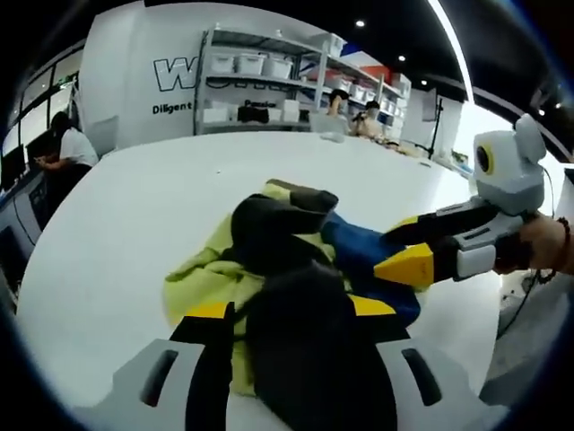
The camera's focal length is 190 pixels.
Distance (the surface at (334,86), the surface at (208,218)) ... 304.8 cm.
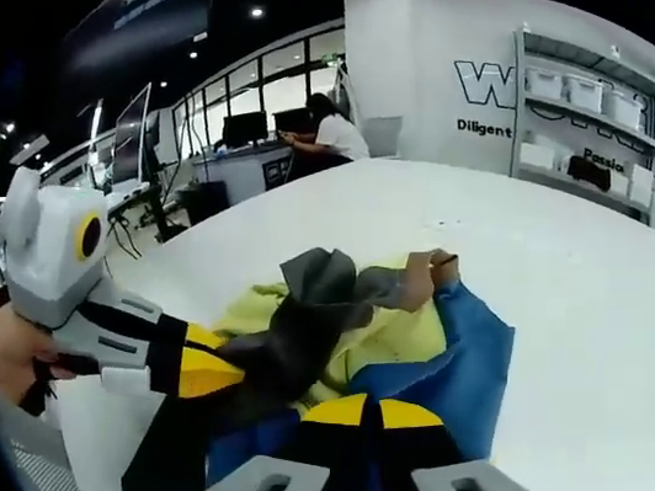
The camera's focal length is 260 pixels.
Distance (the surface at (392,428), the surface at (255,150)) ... 242.9 cm.
